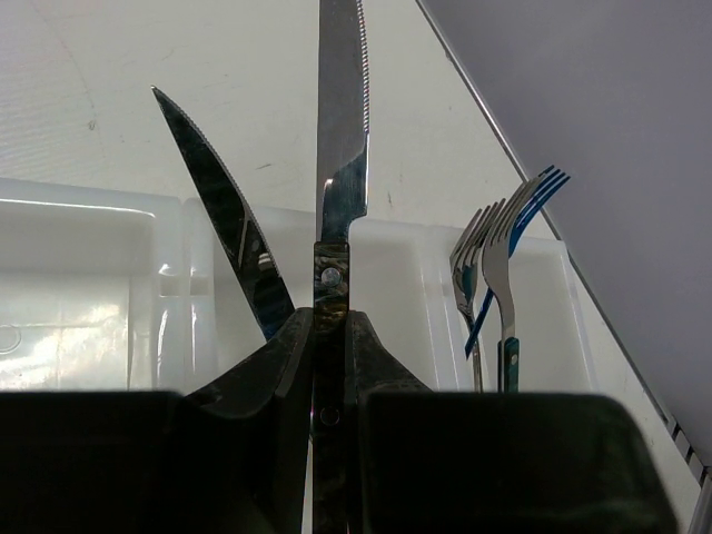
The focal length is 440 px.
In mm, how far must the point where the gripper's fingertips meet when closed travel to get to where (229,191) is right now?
62

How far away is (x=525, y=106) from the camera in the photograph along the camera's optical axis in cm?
45.8

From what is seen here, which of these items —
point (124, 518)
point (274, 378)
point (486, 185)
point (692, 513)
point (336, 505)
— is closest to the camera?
point (124, 518)

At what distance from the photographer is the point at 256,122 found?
0.934 feet

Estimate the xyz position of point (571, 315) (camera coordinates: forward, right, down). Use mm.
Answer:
(273, 141, 28)

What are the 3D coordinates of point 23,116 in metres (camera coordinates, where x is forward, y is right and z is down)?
(0.215, -0.161, -0.077)

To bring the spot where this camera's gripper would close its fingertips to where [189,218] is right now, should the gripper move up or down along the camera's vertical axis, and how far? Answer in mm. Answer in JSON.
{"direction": "up", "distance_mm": 36}

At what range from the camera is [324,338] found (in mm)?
137

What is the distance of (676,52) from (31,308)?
19.15 inches

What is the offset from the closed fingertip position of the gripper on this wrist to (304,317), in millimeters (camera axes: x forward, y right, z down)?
(-16, -8, -3)

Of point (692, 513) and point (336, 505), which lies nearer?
point (336, 505)

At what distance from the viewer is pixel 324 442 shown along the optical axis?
4.80 inches

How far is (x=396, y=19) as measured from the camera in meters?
0.391

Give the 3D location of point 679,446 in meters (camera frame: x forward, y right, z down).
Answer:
(0.464, 0.356, 0.188)

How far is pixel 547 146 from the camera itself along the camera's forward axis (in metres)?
0.460

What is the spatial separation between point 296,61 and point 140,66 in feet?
0.360

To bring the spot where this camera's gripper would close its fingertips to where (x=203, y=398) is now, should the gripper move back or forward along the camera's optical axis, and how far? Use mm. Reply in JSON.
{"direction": "back", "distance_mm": 75}

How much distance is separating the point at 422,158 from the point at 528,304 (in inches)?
5.78

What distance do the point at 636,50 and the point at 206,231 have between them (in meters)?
0.408

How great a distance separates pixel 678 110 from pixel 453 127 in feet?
0.629

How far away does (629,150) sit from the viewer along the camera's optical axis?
0.412m

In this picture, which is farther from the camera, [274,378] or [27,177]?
[27,177]

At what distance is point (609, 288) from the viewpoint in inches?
18.91

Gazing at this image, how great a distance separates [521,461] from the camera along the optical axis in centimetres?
3.1

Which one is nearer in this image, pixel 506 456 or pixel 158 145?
pixel 506 456

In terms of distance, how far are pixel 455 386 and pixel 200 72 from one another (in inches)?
9.42

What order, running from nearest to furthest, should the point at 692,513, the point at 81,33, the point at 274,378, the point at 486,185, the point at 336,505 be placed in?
the point at 274,378
the point at 336,505
the point at 81,33
the point at 486,185
the point at 692,513
